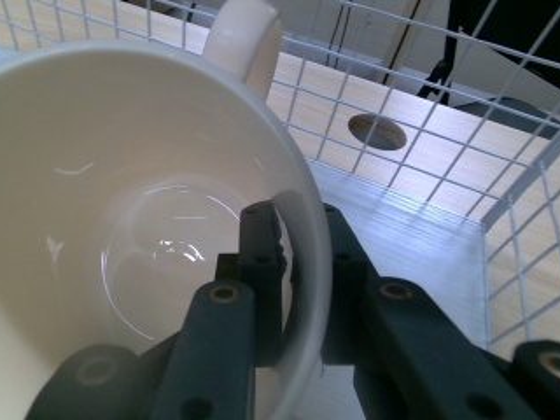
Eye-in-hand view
Of point column 380, row 133 and point column 459, row 18, the more distant from the viewpoint is point column 459, row 18.
Of point column 293, row 118 and point column 238, row 46, the more distant from the viewpoint is point column 293, row 118.
Of point column 266, row 287 and point column 149, row 228, the more distant from the viewpoint is point column 149, row 228.
The depth of point column 352, row 172 is 25.4 centimeters.
In the real scene, point column 266, row 287 and point column 352, row 172 are separated by 18.9 centimeters, point to point.
As the crow flies, point column 149, row 228 to point column 380, row 133 is 22.5 centimeters.
